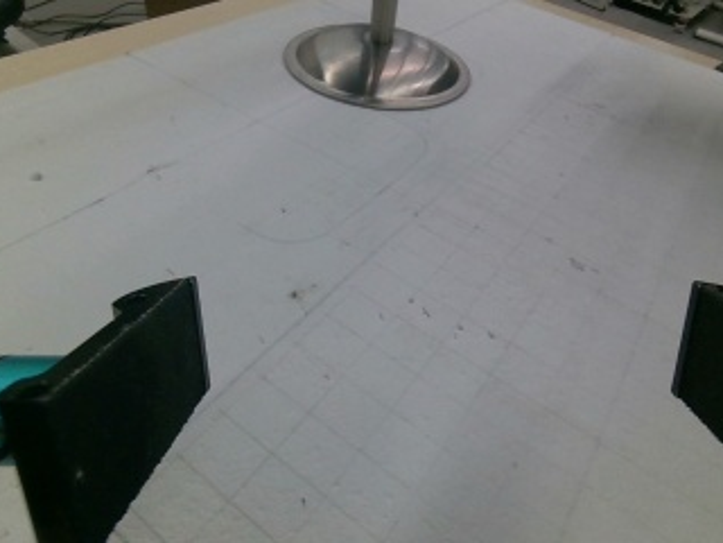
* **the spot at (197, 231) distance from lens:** 24 centimetres
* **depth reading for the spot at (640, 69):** 46 centimetres
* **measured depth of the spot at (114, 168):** 27 centimetres
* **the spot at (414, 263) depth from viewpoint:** 24 centimetres
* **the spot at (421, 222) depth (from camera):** 27 centimetres
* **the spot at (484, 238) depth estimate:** 26 centimetres
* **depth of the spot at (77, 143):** 28 centimetres
